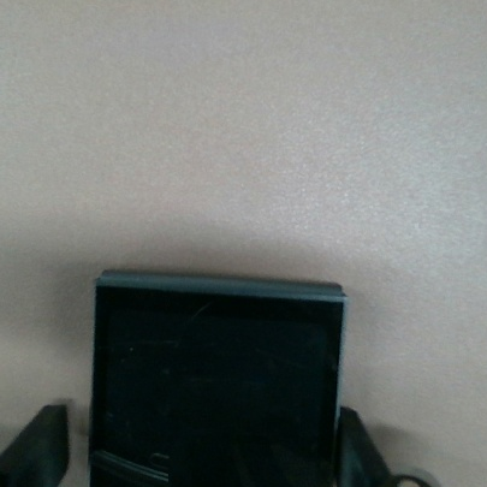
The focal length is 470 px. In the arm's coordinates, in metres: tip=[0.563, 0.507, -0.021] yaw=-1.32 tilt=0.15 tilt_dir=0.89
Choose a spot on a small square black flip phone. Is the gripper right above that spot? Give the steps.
Small square black flip phone: pixel (218, 402)
Going straight down, the gripper lands at: (203, 420)
Offset right in the picture ≈ 0.009 m
Offset up in the picture ≈ 0.017 m
Picture right, in the arm's axes = (cos(yaw), sin(yaw)) = (cos(-1.32), sin(-1.32)) = (0.248, -0.969)
Picture up, in the arm's axes = (-sin(yaw), cos(yaw)) = (0.969, 0.248)
Move = offset right × picture right + offset up × picture up = 0.009 × (0.248, -0.969) + 0.017 × (0.969, 0.248) = (0.019, -0.005) m
New position = tip + move = (0.563, 0.507) + (0.019, -0.005) = (0.582, 0.502) m
Distance to move = √(0.019² + (-0.005)²) = 0.01965 m
Lined up (within 0.02 m)? 0.01965 < 0.02, so yes
